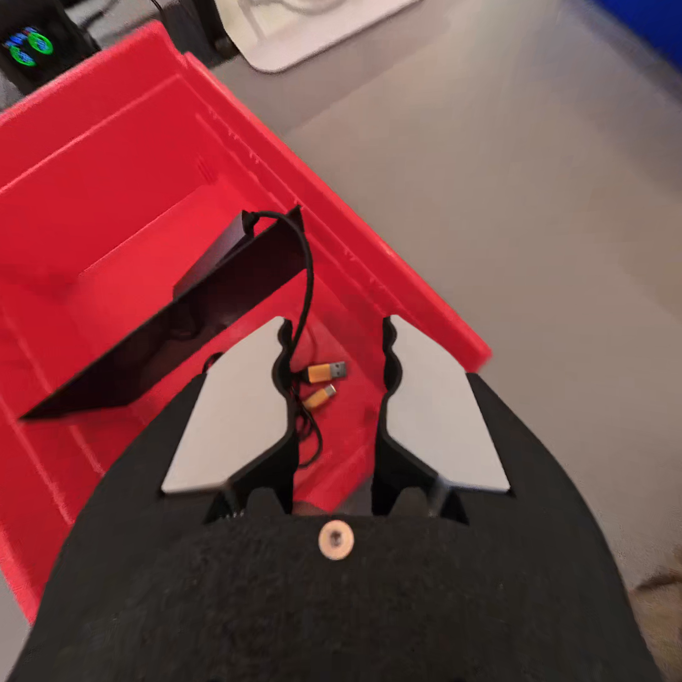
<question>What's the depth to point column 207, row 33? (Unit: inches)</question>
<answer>11.9 inches</answer>
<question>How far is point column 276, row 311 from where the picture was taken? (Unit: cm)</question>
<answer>24.2 centimetres</answer>
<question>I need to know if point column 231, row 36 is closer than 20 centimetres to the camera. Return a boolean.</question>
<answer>False</answer>
